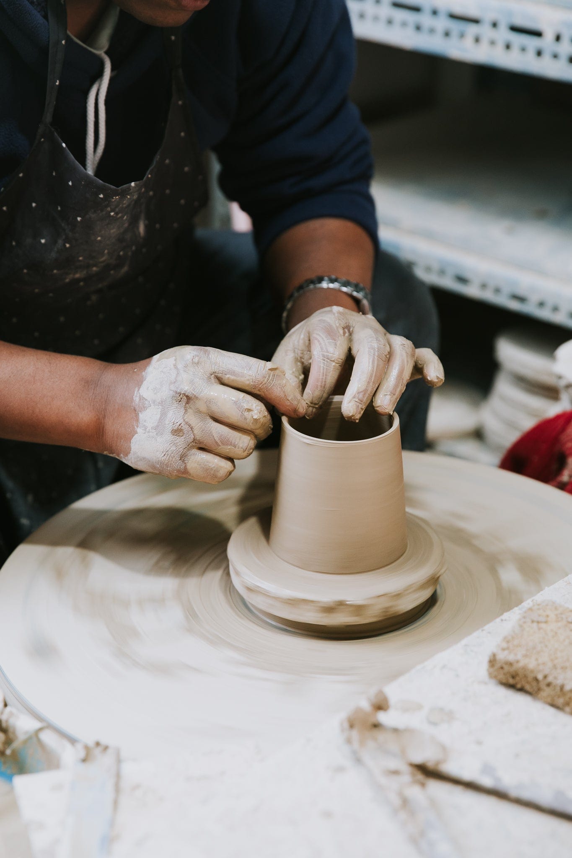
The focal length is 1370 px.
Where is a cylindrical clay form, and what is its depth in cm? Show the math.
Location: (337, 533)
Edge pixels: (330, 637), (340, 398)
Apparent span = √((340 - 330)² + (637 - 398)²) = 239 px
Real span ≈ 17.1 cm
Depth = focal length · real span / apparent span = 1370 · 17.1 / 239 = 98.0 cm
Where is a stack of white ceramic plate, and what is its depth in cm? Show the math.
Location: (521, 384)
Edge pixels: (498, 453), (543, 326)
Apparent span = √((543 - 498)² + (453 - 326)²) = 135 px
Real span ≈ 16.2 cm
Depth = focal length · real span / apparent span = 1370 · 16.2 / 135 = 164.4 cm
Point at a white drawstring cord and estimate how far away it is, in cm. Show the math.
Location: (101, 117)
Edge pixels: (91, 174), (104, 53)
Apparent span = √((104 - 91)² + (174 - 53)²) = 122 px
Real span ≈ 10.0 cm
Depth = focal length · real span / apparent span = 1370 · 10.0 / 122 = 112.3 cm
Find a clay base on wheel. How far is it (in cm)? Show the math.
Location: (335, 591)
Edge pixels: (232, 579), (435, 587)
Apparent span = √((435 - 232)² + (587 - 579)²) = 203 px
Real span ≈ 14.5 cm
Depth = focal length · real span / apparent span = 1370 · 14.5 / 203 = 97.9 cm
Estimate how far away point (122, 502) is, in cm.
113.5
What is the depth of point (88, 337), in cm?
127.9
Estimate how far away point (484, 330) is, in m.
1.992
